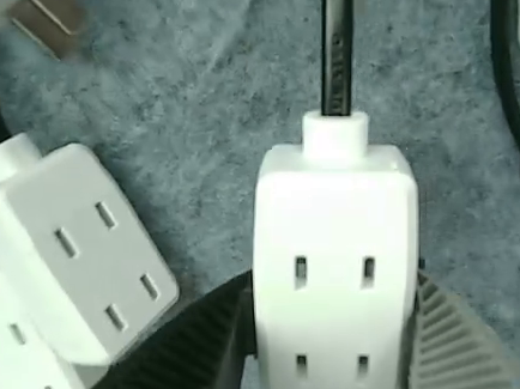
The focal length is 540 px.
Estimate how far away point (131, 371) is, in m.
0.093
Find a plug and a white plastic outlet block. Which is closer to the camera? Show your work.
Plug: pixel (337, 195), depth ≈ 9.8 cm
White plastic outlet block: pixel (60, 230), depth ≈ 12.3 cm
Depths: 9.8 < 12.3
Closer: plug
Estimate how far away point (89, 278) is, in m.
0.126
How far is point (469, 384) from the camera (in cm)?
8.8
